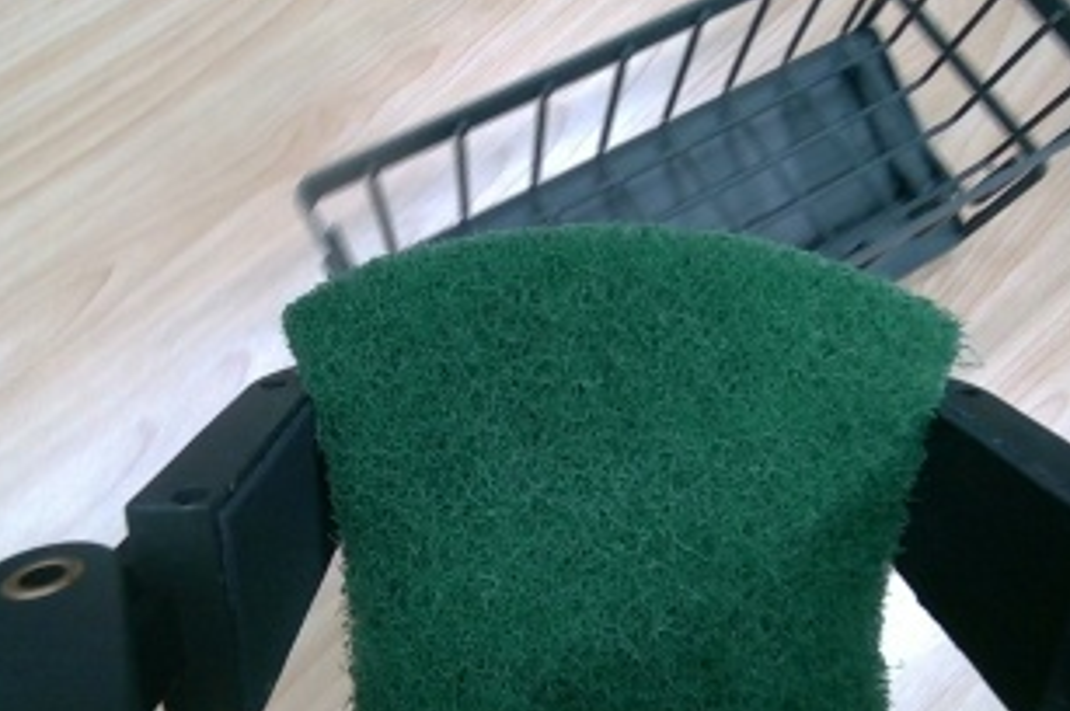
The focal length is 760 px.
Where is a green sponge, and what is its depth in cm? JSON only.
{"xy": [629, 402], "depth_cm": 7.9}
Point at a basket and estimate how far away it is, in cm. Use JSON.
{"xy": [834, 113], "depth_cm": 29.6}
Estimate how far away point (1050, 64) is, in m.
0.35
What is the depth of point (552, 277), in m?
0.08
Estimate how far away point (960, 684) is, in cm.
27.2
